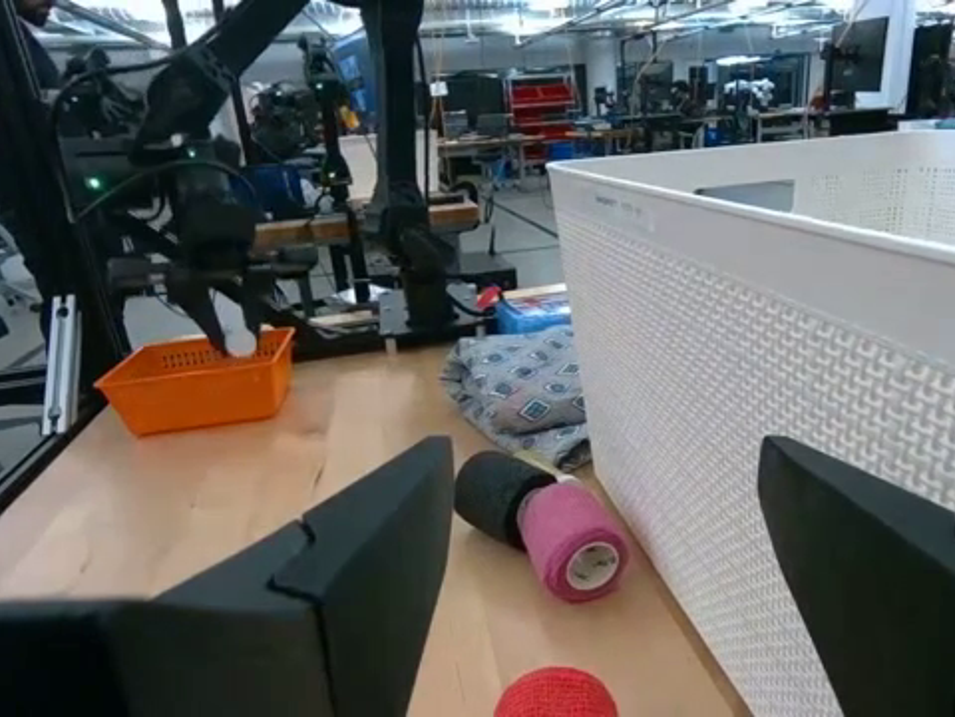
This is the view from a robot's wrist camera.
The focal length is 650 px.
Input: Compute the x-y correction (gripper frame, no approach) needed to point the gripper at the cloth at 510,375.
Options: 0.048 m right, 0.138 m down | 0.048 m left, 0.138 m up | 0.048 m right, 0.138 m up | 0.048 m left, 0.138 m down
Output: 0.048 m left, 0.138 m down
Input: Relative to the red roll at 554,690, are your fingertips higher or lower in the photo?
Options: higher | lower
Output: higher
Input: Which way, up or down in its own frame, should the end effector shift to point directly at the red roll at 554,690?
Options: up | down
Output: down
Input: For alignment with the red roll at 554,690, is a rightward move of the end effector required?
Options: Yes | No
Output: No
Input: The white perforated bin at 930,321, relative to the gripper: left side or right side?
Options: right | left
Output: right
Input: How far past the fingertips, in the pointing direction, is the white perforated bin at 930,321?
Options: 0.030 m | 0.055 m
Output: 0.030 m
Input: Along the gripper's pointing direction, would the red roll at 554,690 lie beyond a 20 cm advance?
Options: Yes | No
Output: No
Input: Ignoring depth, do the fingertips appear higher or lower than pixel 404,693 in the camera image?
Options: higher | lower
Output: higher
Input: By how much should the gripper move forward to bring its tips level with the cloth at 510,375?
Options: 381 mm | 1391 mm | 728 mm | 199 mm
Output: 381 mm
